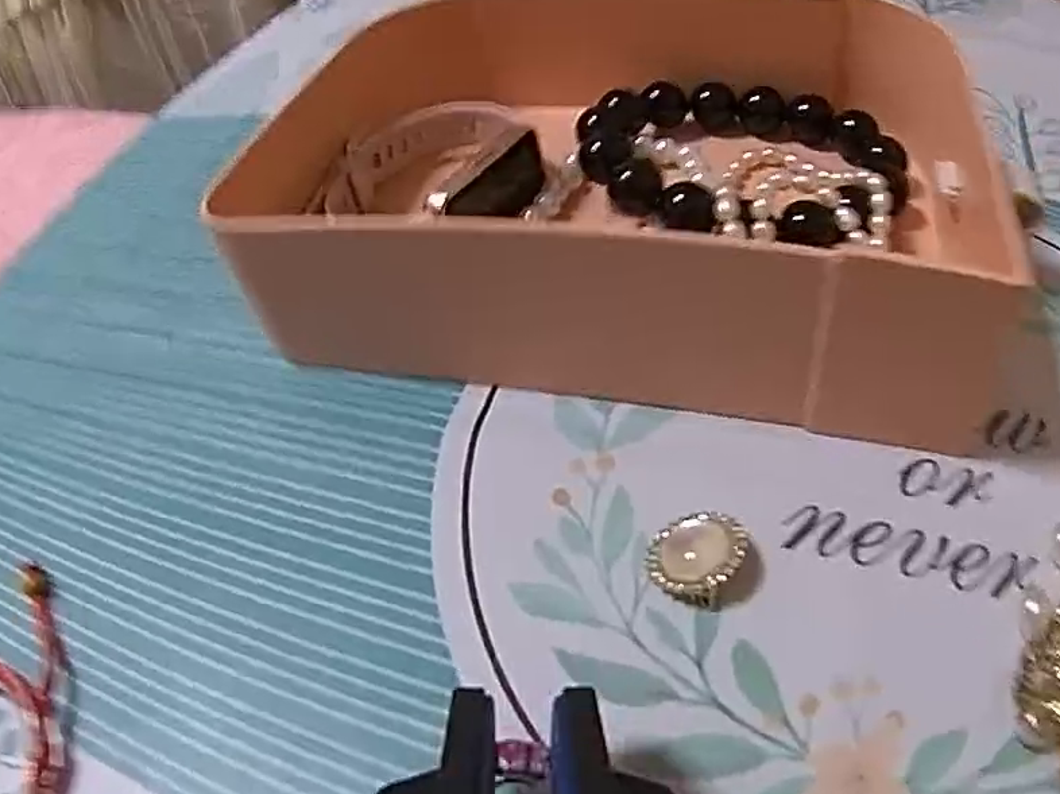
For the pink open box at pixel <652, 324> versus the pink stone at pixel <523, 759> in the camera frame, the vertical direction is up.
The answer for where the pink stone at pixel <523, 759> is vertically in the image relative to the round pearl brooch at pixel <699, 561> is down.
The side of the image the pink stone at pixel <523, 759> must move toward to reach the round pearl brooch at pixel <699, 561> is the right.
